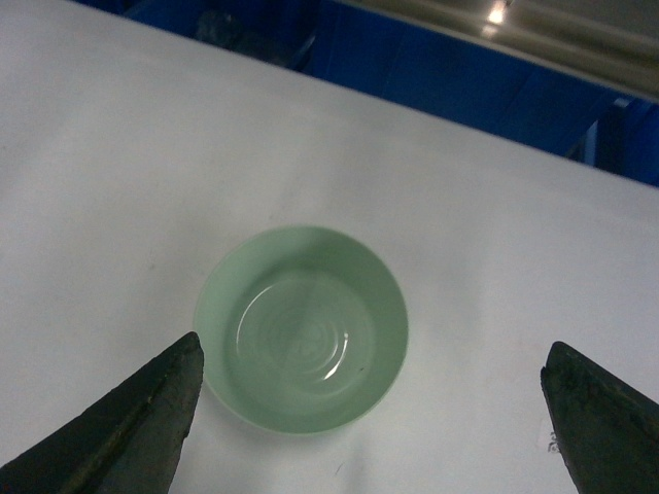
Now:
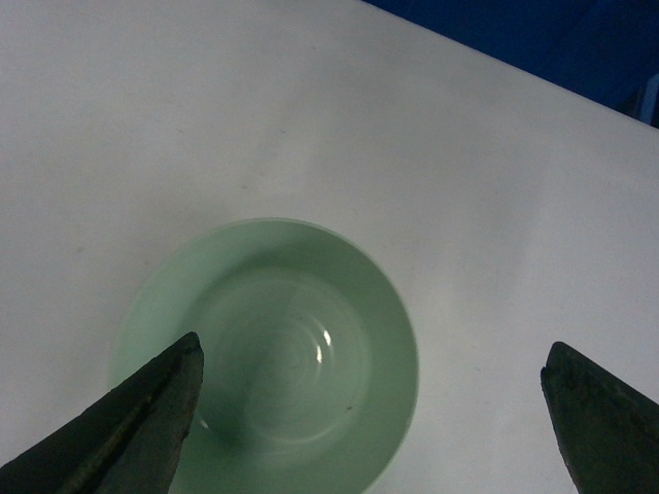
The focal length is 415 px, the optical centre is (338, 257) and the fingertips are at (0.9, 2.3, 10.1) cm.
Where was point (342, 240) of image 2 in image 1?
[349, 240]
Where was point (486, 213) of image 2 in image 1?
[456, 227]
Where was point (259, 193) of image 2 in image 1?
[283, 221]
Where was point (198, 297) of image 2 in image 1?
[242, 294]
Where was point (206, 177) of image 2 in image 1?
[243, 212]
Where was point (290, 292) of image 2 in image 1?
[311, 287]
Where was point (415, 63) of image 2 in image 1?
[395, 128]
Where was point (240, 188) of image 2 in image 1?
[268, 218]
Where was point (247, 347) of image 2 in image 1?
[281, 329]
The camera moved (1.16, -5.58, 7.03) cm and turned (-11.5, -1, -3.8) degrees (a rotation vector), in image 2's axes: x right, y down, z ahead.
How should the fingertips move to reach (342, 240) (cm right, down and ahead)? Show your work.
Same point in image 1: (349, 240)
Lens distortion: small
Without the rotation = (349, 240) rotated by (11.5, 1, 3.8) degrees = (361, 156)
Disparity in y = 156 - 240 = -84 px
Pixels from centre = 156 - 257 = -101 px
Depth = (focal length × move down - pixels from centre × move ahead) / disparity = (415 × (-5.58) - (-101) × 7.03) / (-84) = (-2315.7 - (-710.03)) / (-84) = -1605.67 / (-84) = 19.1 cm
Right of the camera = (x - centre x) × depth / focal length = (342 - 338) × 19.1 / 415 = 0.2 cm
Down from the camera = (y - centre y) × depth / focal length = (240 - 257) × 19.1 / 415 = -0.8 cm
Offset = (right, down, depth) - fingertips = (0.2, -0.8, 19.1) - (0.9, 2.3, 10.1) = (-0.7, -3.1, 9.0) cm
Between the fingers? no
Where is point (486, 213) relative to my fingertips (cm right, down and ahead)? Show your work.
Same point in image 1: (456, 227)
Lens distortion: small
Without the rotation = (456, 227) rotated by (11.5, 1, 3.8) degrees = (473, 149)
Disparity in y = 149 - 213 = -64 px
Pixels from centre = 149 - 257 = -108 px
Depth = (focal length × move down - pixels from centre × move ahead) / disparity = (415 × (-5.58) - (-108) × 7.03) / (-64) = (-2315.7 - (-759.24)) / (-64) = -1556.46 / (-64) = 24.3 cm
Right of the camera = (x - centre x) × depth / focal length = (486 - 338) × 24.3 / 415 = 8.7 cm
Down from the camera = (y - centre y) × depth / focal length = (213 - 257) × 24.3 / 415 = -2.6 cm
Offset = (right, down, depth) - fingertips = (8.7, -2.6, 24.3) - (0.9, 2.3, 10.1) = (7.8, -4.9, 14.2) cm
Between the fingers? no
